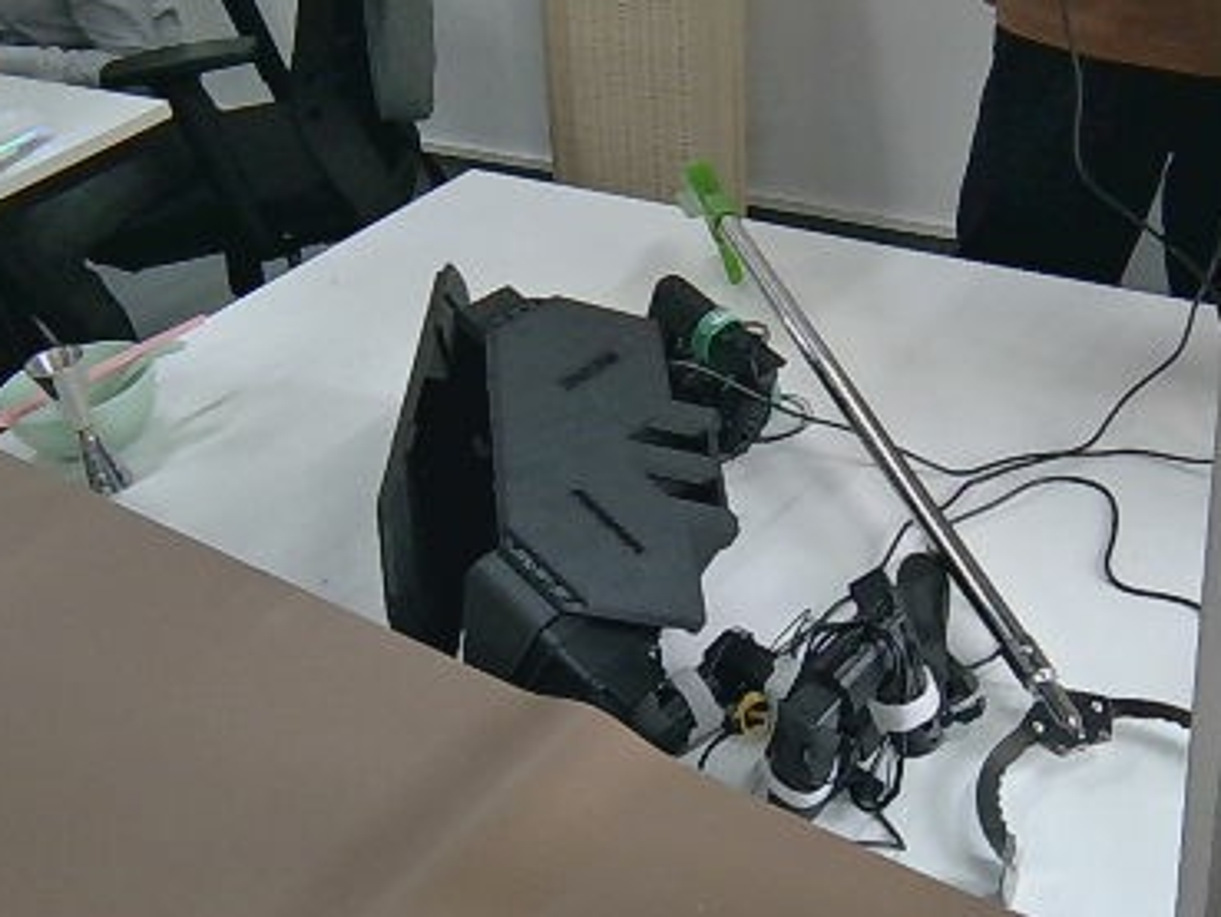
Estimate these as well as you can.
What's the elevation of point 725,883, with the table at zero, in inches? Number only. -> 0
